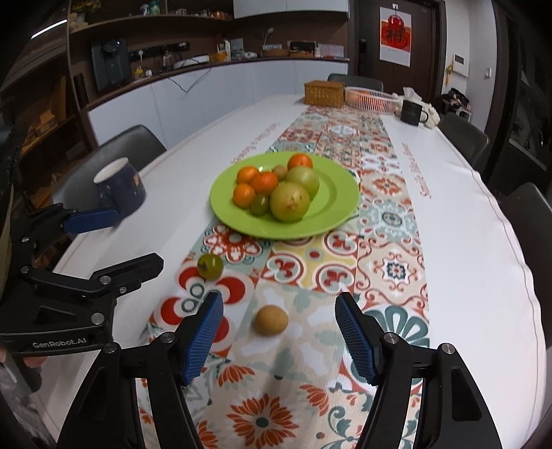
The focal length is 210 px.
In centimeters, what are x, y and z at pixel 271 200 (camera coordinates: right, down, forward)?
(-1.0, -4.5, 25.2)

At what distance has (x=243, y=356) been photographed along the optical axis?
0.17m

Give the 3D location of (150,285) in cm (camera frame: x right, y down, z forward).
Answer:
(-15.3, 5.6, 21.7)

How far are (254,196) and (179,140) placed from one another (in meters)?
1.11

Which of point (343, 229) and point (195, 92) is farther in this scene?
point (195, 92)

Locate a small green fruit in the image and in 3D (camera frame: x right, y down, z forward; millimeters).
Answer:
(210, 267), at (-69, 30, 207)

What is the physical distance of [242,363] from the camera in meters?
0.16

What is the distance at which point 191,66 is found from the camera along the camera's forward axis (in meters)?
0.92

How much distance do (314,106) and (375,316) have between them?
2.707 feet

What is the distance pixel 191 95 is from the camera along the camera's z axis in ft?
3.36

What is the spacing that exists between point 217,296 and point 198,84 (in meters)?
1.46

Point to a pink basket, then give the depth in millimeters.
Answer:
(371, 97), 658 millimeters

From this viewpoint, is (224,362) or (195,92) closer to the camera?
(224,362)

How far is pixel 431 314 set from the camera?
0.17m

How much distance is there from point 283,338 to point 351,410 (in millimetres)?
91

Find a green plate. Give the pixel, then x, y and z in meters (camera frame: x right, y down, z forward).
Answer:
[338,200], at (0.082, -0.051, 0.283)

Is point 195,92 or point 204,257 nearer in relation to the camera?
point 204,257

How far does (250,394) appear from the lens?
0.465 ft

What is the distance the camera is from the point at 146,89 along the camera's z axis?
0.71 m

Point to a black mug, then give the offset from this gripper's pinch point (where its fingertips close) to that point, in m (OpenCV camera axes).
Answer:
(412,112), offset (0.517, -0.523, 0.470)

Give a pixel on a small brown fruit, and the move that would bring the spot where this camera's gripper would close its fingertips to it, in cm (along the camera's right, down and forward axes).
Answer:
(272, 320), offset (-0.7, 3.3, 4.1)

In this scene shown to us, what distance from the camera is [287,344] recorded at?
0.567ft

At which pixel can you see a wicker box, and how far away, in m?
[324, 93], 0.700 m
